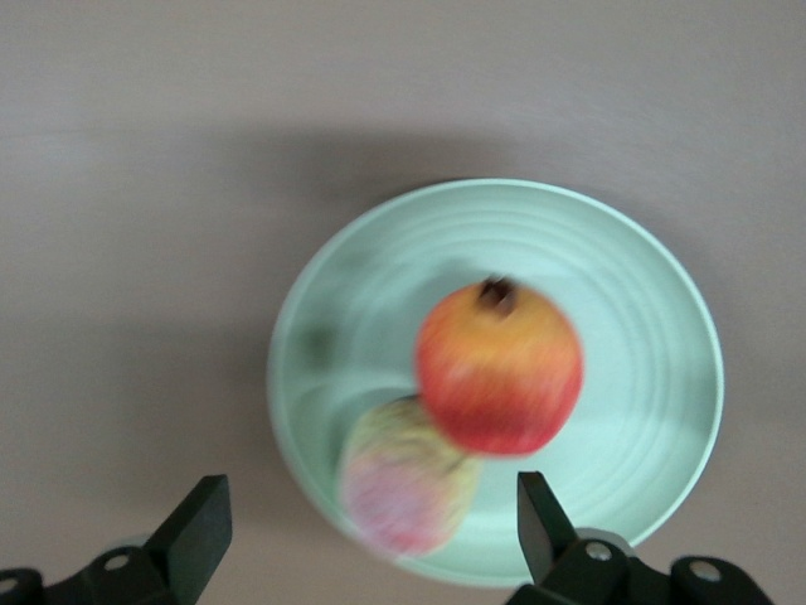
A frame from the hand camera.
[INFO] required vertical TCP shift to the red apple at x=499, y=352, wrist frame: 0.037 m up
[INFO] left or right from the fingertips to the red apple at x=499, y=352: Right
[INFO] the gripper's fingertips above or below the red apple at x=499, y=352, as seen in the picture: Below
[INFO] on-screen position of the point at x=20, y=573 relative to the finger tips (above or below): Below
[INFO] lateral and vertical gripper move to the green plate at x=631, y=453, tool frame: 0.135 m to the right / 0.033 m down
